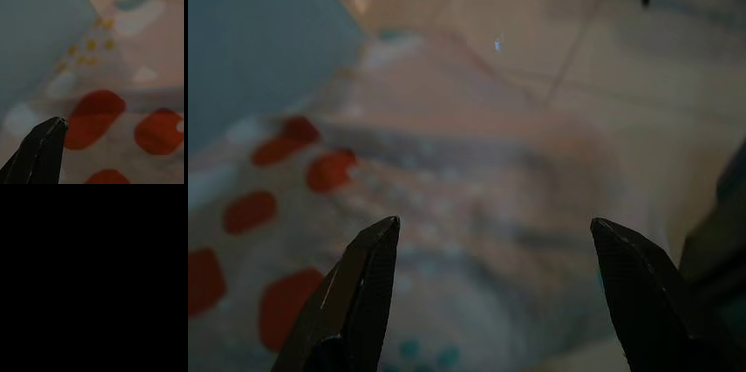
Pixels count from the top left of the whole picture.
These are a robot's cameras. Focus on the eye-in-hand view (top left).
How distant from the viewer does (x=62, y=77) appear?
0.387 meters

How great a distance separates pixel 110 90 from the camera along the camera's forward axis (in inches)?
13.47

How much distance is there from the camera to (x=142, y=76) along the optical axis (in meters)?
0.341

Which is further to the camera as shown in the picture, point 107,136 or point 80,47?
point 80,47

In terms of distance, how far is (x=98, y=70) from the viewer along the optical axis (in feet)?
1.207

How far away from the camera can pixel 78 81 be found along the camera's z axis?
37.0 centimetres

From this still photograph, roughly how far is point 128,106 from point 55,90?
0.339ft

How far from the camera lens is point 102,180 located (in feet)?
0.936

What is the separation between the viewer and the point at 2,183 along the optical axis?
78 mm

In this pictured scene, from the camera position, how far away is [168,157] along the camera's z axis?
0.279m

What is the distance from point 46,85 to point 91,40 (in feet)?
0.272

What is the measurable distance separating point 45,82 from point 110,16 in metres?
0.124

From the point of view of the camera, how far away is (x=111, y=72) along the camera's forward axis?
35.8cm

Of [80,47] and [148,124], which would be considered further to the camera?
[80,47]

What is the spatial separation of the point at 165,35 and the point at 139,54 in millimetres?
43

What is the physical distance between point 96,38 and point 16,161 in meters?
0.328

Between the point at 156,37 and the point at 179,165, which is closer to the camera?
the point at 179,165

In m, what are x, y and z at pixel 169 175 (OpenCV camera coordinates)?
(0.071, 0.077, 0.271)

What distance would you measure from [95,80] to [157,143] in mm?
113

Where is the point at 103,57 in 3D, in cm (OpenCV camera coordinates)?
(1.4, -4.3, 37.7)

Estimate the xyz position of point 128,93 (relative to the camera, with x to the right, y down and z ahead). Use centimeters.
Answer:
(4.0, 0.2, 33.1)
